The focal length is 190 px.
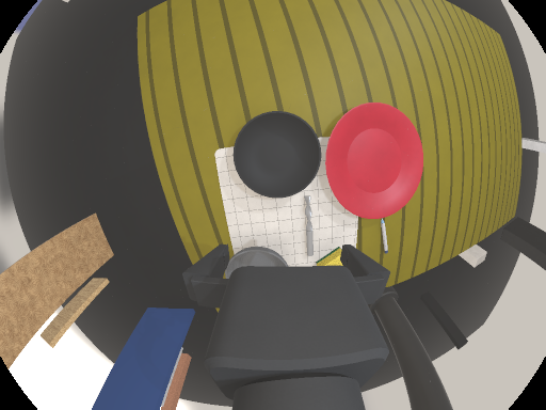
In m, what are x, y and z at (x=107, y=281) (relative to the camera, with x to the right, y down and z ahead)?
(-1.629, 0.749, 1.307)

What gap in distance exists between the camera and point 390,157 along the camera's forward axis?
312 millimetres

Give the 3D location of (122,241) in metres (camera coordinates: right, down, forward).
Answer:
(-1.185, 0.289, 1.184)

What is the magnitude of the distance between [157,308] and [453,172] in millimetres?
2113

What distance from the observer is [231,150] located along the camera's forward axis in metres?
0.315

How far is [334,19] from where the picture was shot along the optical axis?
234mm

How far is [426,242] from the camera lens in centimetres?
37.8

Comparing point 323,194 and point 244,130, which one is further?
point 323,194

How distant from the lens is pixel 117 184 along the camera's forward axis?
41.07 inches

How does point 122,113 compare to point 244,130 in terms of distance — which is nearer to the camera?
point 244,130

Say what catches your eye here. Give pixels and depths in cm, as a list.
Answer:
- pen (384, 236): 36.1 cm
- bowl (277, 154): 31.3 cm
- plate (374, 160): 31.4 cm

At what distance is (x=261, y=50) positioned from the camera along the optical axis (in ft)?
0.855

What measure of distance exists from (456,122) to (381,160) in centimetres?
26.8

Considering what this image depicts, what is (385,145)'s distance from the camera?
305 mm

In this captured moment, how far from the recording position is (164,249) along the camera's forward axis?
3.907 feet

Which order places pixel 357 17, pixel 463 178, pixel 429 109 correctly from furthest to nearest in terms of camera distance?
pixel 463 178
pixel 429 109
pixel 357 17

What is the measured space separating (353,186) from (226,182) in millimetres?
226

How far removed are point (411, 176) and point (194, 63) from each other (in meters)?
0.461
